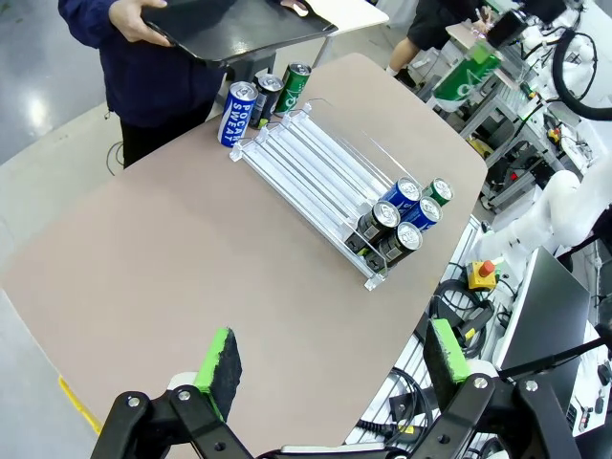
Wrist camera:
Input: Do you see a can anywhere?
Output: yep
